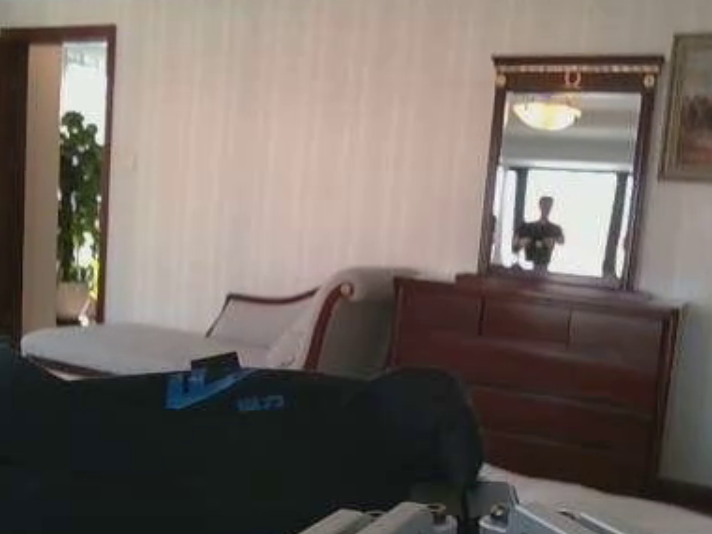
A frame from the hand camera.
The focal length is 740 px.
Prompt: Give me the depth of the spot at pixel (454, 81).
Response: 3508 millimetres.

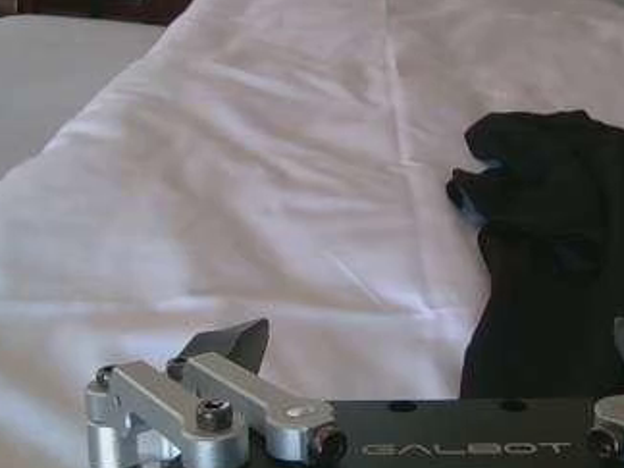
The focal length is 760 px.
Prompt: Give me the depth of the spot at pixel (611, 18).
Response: 1381 millimetres.

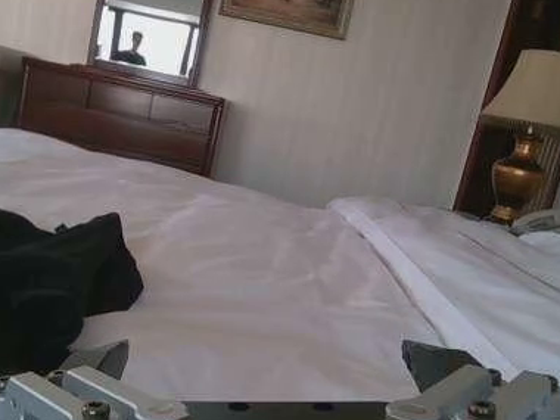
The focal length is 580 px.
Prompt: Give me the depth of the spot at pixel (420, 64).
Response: 3693 millimetres.

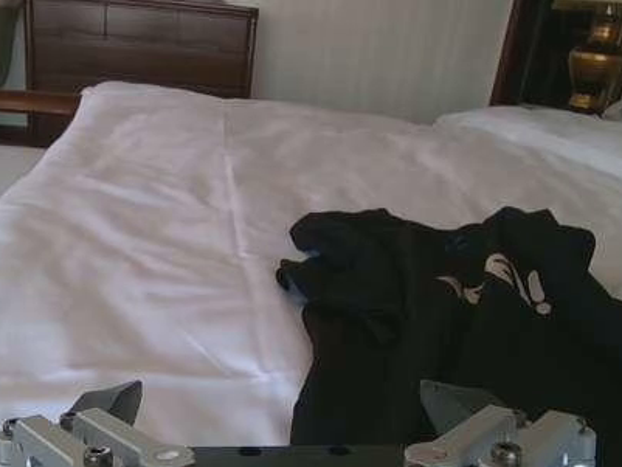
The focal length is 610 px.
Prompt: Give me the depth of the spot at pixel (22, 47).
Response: 3162 millimetres.

